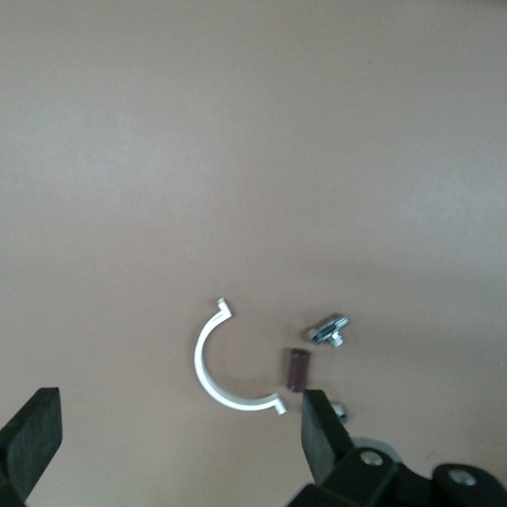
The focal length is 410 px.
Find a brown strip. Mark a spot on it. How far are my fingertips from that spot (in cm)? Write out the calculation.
Where the fingertips would meet: pixel (181, 412), depth ≈ 16.4 cm
Brown strip: pixel (296, 370), depth ≈ 61.5 cm
Ahead = object depth - fingertip depth = 61.5 - 16.4 = 45.1 cm
Right of the fingertips ≈ 14.4 cm
Down from the fingertips ≈ 10.6 cm
Straight-line distance = sqrt(ahead^2 + right^2 + down^2) = sqrt(45.1^2 + 14.4^2 + 10.6^2) = 48.5 cm
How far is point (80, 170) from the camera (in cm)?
62.9
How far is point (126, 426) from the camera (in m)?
0.675
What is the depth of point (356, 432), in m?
0.643
